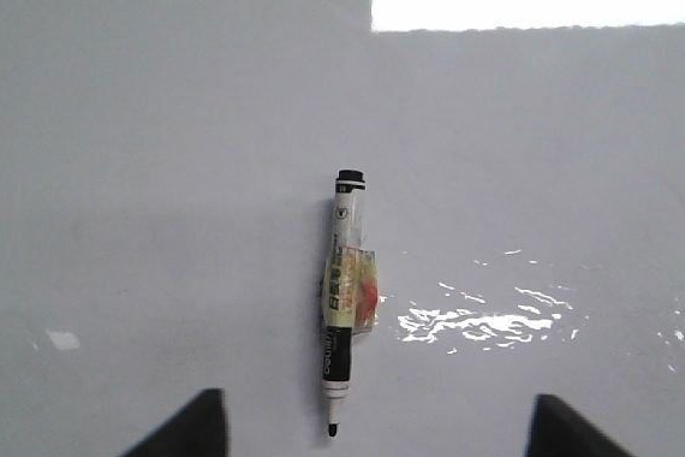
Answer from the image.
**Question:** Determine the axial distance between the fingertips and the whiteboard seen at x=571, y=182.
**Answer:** Around 23.0cm to go.

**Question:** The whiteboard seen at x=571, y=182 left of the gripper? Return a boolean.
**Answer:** false

